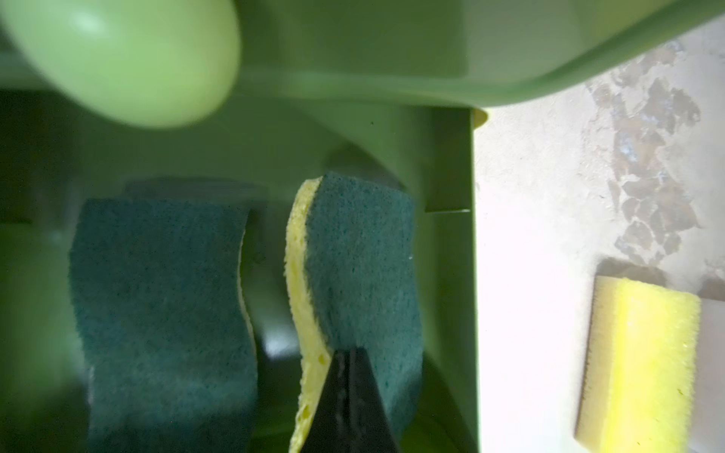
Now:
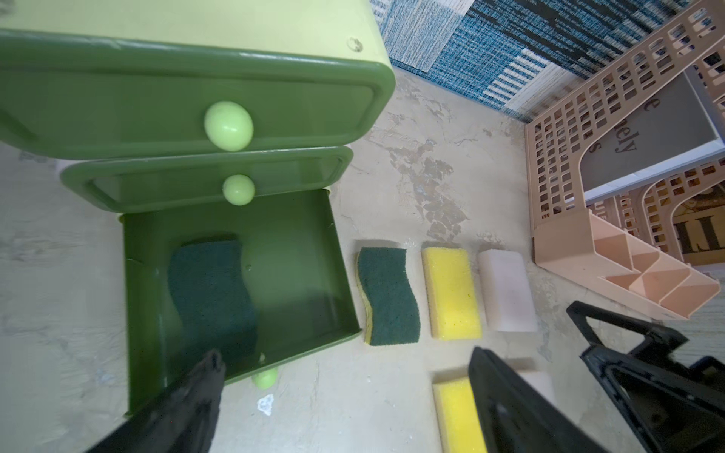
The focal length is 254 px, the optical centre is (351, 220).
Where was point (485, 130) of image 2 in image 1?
out of view
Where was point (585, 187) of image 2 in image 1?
out of view
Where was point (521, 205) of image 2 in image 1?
out of view
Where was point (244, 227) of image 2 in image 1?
[256, 171]
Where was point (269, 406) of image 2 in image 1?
out of view
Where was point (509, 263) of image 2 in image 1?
out of view
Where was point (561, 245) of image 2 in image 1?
out of view
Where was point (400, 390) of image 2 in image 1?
out of view
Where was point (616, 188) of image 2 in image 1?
out of view
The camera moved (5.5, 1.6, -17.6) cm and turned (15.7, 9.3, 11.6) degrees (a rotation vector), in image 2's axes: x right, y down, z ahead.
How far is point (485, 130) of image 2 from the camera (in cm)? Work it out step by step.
Same point in image 1: out of view, so can't triangulate
Depth by eye ≈ 52.4 cm
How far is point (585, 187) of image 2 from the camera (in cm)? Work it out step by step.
Same point in image 1: out of view, so can't triangulate
Depth by eye ≈ 43.1 cm
